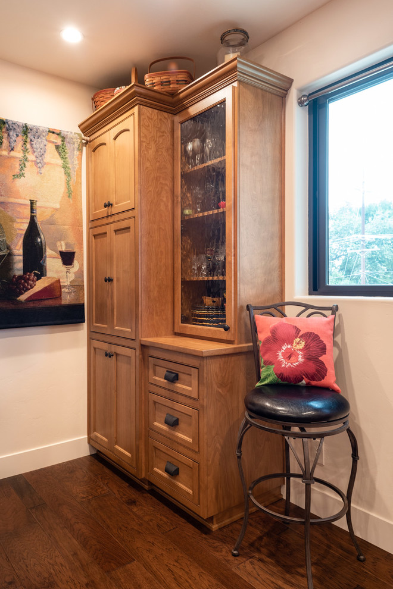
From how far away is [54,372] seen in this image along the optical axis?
2.79 meters

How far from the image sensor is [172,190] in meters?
2.48

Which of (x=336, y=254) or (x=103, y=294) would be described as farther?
(x=103, y=294)

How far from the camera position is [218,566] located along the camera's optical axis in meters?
1.71

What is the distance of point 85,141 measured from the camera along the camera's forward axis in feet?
9.51

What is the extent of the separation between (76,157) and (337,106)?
1704 mm

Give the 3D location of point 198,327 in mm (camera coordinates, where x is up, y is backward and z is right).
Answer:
(-181, -2268, 11)

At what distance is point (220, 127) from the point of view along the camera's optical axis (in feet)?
6.97

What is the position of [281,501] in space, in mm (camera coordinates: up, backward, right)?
(-1123, -2254, 464)

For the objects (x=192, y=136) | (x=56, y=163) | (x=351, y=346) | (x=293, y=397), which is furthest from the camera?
(x=56, y=163)

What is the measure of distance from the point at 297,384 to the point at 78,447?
1.81m

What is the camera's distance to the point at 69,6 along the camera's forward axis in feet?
6.87

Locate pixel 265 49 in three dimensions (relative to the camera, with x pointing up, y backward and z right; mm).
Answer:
(1398, -2369, 396)

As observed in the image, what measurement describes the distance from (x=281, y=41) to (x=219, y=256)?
124 centimetres

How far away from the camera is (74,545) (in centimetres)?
187

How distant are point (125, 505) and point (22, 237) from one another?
1700 mm

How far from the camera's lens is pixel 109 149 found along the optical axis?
2.63 meters

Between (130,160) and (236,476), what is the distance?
181 cm

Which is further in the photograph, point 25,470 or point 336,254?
point 25,470

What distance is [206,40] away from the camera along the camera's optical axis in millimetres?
2402

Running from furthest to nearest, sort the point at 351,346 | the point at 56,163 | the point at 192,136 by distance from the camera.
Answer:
the point at 56,163, the point at 192,136, the point at 351,346

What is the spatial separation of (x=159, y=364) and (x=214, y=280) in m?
0.54

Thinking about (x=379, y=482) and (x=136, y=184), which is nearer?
(x=379, y=482)
